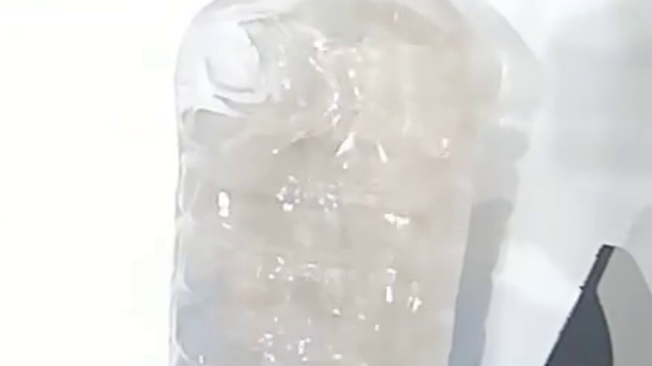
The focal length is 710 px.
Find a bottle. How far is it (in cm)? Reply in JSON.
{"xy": [323, 198], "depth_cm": 13.7}
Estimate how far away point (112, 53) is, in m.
0.21
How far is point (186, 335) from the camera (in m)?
0.16
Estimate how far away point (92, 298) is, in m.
0.23
